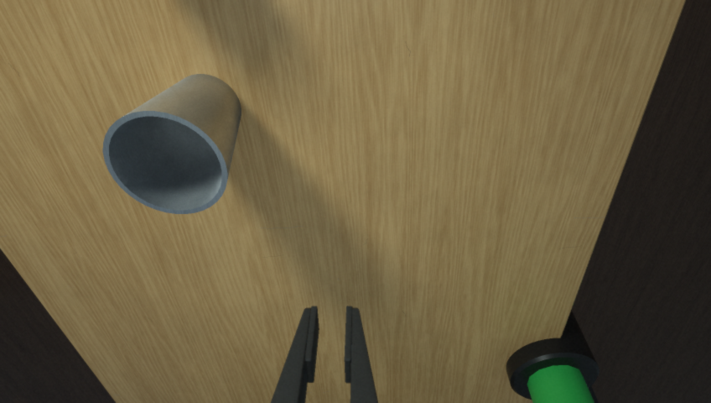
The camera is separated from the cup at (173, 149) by 28.0 centimeters.
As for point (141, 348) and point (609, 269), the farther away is point (609, 269).
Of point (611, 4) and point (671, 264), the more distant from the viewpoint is point (671, 264).
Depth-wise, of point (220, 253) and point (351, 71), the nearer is point (351, 71).
